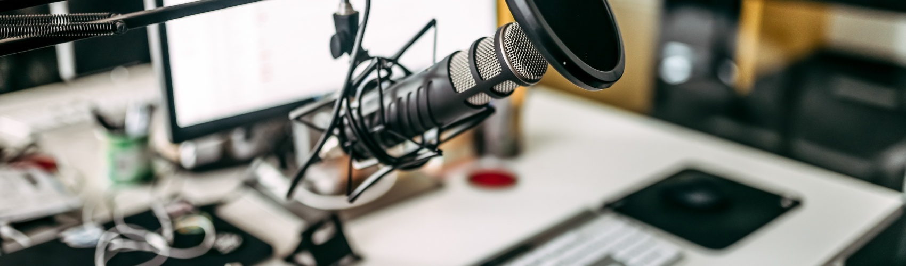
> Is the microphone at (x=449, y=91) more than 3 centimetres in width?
Yes.
